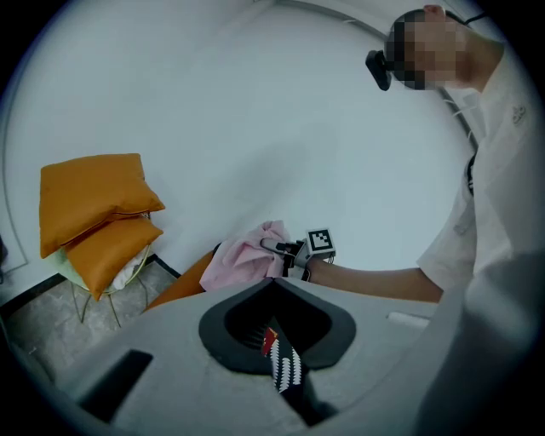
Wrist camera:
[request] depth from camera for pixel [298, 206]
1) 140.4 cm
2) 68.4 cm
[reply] 2
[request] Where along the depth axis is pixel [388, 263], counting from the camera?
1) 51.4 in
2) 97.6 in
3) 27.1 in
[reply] 3
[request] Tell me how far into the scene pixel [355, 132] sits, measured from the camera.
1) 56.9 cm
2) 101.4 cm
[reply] 1
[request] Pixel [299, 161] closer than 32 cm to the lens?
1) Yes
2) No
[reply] 2
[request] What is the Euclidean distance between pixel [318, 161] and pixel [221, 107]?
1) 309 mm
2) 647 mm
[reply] 2
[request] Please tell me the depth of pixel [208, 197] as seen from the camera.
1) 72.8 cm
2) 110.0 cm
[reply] 1
